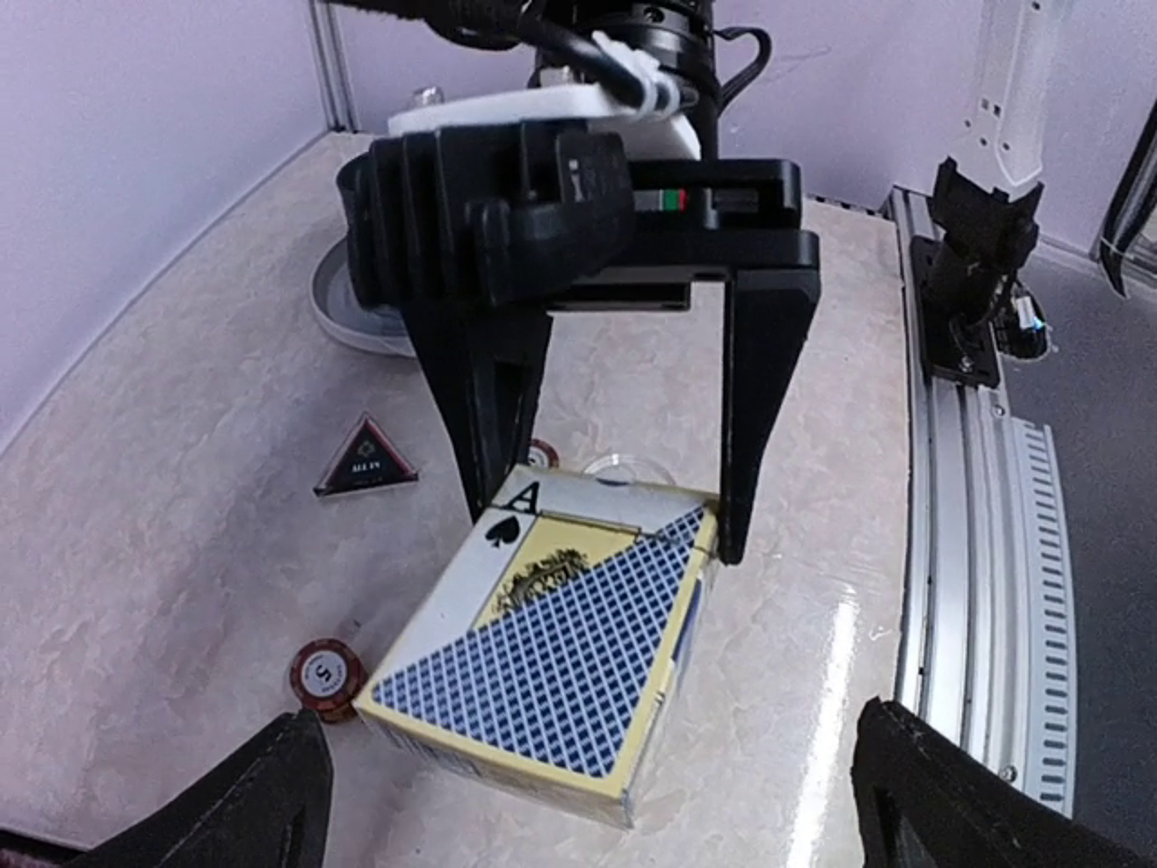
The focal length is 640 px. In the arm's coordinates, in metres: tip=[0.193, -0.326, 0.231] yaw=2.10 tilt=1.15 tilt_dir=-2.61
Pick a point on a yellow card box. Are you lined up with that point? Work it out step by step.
Yellow card box: at (532, 673)
Spot straight below the gripper: (590, 772)
Offset right in the picture ~ -0.012 m
Offset up in the picture ~ 0.023 m
Picture right, in the arm's axes = (cos(yaw), sin(yaw)) = (cos(2.10), sin(2.10)) = (-0.505, 0.863)
Picture up, in the arm's axes = (-sin(yaw), cos(yaw)) = (-0.863, -0.505)
Move = offset right * picture right + offset up * picture up = -0.012 * (-0.505, 0.863) + 0.023 * (-0.863, -0.505) = (-0.014, -0.022) m
Goal = tip + move = (0.193, -0.326) + (-0.014, -0.022) = (0.179, -0.348) m
Length of the move = sqrt((-0.014)**2 + (-0.022)**2) = 0.026 m
Lined up (within 0.02 m)? 0.026 >= 0.02, so no
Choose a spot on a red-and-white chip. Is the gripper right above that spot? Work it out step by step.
Red-and-white chip: at (328, 673)
Spot straight below the gripper: (590, 772)
Offset right in the picture ~ -0.136 m
Offset up in the picture ~ 0.077 m
Picture right, in the arm's axes = (cos(yaw), sin(yaw)) = (cos(2.10), sin(2.10)) = (-0.505, 0.863)
Picture up, in the arm's axes = (-sin(yaw), cos(yaw)) = (-0.863, -0.505)
Move = offset right * picture right + offset up * picture up = -0.136 * (-0.505, 0.863) + 0.077 * (-0.863, -0.505) = (0.002, -0.156) m
Goal = tip + move = (0.193, -0.326) + (0.002, -0.156) = (0.195, -0.482) m
Length of the move = sqrt(0.002**2 + (-0.156)**2) = 0.156 m
Lined up (within 0.02 m)? 0.156 >= 0.02, so no
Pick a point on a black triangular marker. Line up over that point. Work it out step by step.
Black triangular marker: at (367, 462)
Spot straight below the gripper: (590, 772)
Offset right in the picture ~ -0.140 m
Offset up in the picture ~ 0.223 m
Picture right, in the arm's axes = (cos(yaw), sin(yaw)) = (cos(2.10), sin(2.10)) = (-0.505, 0.863)
Picture up, in the arm's axes = (-sin(yaw), cos(yaw)) = (-0.863, -0.505)
Move = offset right * picture right + offset up * picture up = -0.140 * (-0.505, 0.863) + 0.223 * (-0.863, -0.505) = (-0.122, -0.233) m
Goal = tip + move = (0.193, -0.326) + (-0.122, -0.233) = (0.071, -0.559) m
Length of the move = sqrt((-0.122)**2 + (-0.233)**2) = 0.263 m
Already lined up (within 0.02 m)? 0.263 >= 0.02, so no
